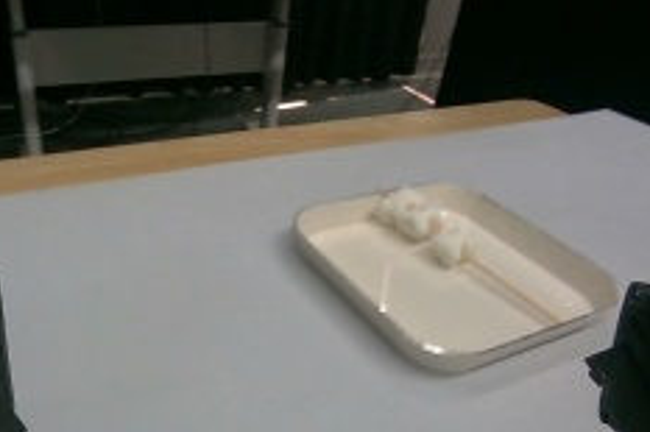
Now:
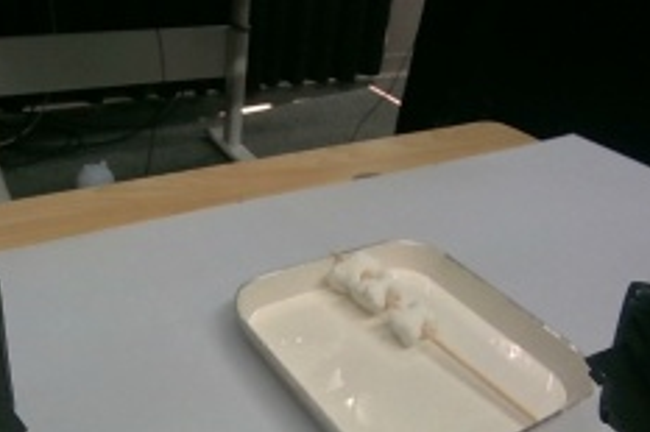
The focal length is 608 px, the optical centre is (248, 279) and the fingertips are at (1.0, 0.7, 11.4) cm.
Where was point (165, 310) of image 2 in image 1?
[228, 234]
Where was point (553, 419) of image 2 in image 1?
[579, 321]
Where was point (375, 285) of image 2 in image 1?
[419, 215]
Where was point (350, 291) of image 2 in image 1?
[395, 221]
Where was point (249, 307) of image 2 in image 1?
[307, 231]
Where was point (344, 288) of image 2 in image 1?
[390, 219]
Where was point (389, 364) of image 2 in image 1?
[432, 280]
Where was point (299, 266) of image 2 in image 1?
[350, 200]
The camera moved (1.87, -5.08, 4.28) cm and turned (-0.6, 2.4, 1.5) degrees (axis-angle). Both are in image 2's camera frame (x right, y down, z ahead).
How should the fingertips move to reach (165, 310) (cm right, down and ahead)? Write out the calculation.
Match in image 1: (228, 234)
Lens distortion: small
Without the rotation = (228, 234) rotated by (0.6, -2.4, -1.5) degrees = (201, 228)
Parallax in y = 228 − 310 = -82 px
Pixels from centre = 228 − 279 = -51 px
Depth = (focal length × move down − pixels from centre × move ahead) ÷ parallax = (608 × (-5.08) − (-51) × 4.28) ÷ (-82) = (-3088.64 − (-218.28)) ÷ (-82) = -2870.36 ÷ (-82) = 35.0 cm
Right of the camera = (x − centre x) × depth ÷ focal length = (165 − 248) × 35.0 ÷ 608 = -4.8 cm
Down from the camera = (y − centre y) × depth ÷ focal length = (310 − 279) × 35.0 ÷ 608 = 1.8 cm
Offset = (right, down, depth) − fingertips = (-4.8, 1.8, 35.0) − (1.0, 0.7, 11.4) = (-5.8, 1.1, 23.6) cm
Between the fingers? no
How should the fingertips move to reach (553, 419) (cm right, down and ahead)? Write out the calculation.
Match in image 1: (579, 321)
Lens distortion: small
Without the rotation = (579, 321) rotated by (0.6, -2.4, -1.5) degrees = (547, 306)
Parallax in y = 306 − 419 = -113 px
Pixels from centre = 306 − 279 = 27 px
Depth = (focal length × move down − pixels from centre × move ahead) ÷ parallax = (608 × (-5.08) − 27 × 4.28) ÷ (-113) = (-3088.64 − 115.56) ÷ (-113) = -3204.2 ÷ (-113) = 28.4 cm
Right of the camera ≈ 14.4 cm
Down from the camera ≈ 6.6 cm
Offset = (right, down, depth) − fingertips = (14.4, 6.6, 28.4) − (1.0, 0.7, 11.4) = (13.4, 5.9, 17.0) cm
Between the fingers? no
